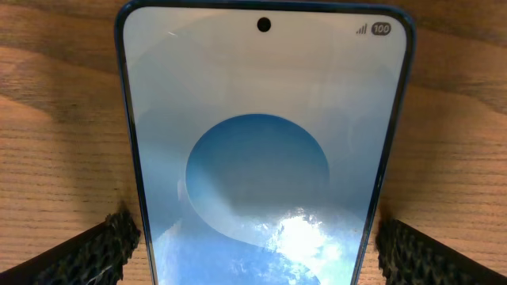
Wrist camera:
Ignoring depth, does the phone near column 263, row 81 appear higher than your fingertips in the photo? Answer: yes
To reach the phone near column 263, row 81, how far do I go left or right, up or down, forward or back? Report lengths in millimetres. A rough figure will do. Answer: right by 3, up by 57, back by 3
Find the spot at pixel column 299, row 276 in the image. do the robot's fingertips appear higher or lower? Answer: higher
